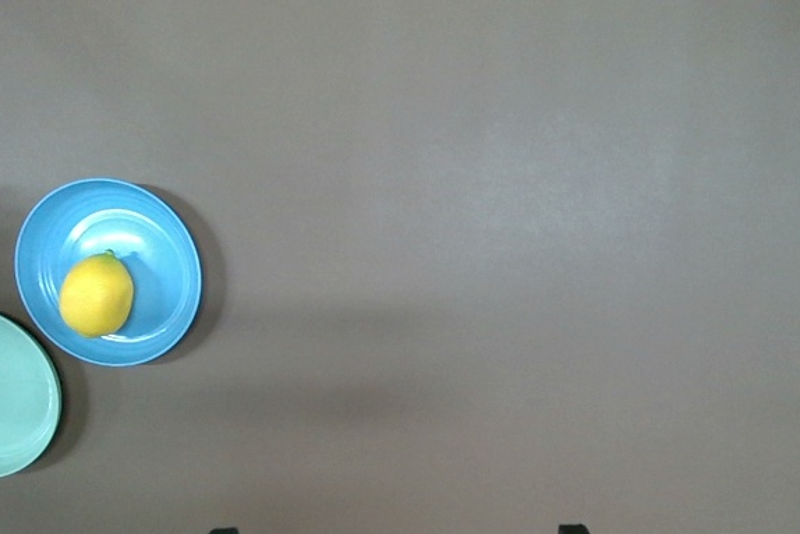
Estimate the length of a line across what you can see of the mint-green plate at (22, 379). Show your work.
Physical span ≈ 15.8 cm
Edge pixels: (24, 331), (24, 467)
Span in pixels = 467 - 331 = 136 px
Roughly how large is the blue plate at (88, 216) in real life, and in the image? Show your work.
Physical span ≈ 19.9 cm
Edge pixels: (108, 179), (108, 364)
Span in pixels = 364 - 179 = 185 px
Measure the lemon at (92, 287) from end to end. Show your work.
Physical span ≈ 7.9 cm
Edge pixels: (84, 260), (108, 334)
Span in pixels = √((108 - 84)² + (334 - 260)²) = 78 px
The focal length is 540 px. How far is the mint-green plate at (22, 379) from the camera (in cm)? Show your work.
Distance = focal length · physical span / span in pixels = 540 · 15.8 / 136 = 62.7 cm
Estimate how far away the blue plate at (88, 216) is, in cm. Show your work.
Distance = focal length · physical span / span in pixels = 540 · 19.9 / 185 = 58.1 cm
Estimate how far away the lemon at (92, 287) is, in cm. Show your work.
Distance = focal length · physical span / span in pixels = 540 · 7.9 / 78 = 54.7 cm
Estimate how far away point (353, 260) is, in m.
0.587
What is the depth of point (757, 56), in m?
0.544
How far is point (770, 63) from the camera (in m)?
0.545
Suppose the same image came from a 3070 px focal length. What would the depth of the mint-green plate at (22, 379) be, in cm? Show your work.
Distance = focal length · physical span / span in pixels = 3070 · 15.8 / 136 = 356.7 cm
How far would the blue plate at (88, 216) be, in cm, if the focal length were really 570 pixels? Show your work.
Distance = focal length · physical span / span in pixels = 570 · 19.9 / 185 = 61.3 cm
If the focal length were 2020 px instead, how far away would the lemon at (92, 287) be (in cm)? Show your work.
Distance = focal length · physical span / span in pixels = 2020 · 7.9 / 78 = 204.6 cm
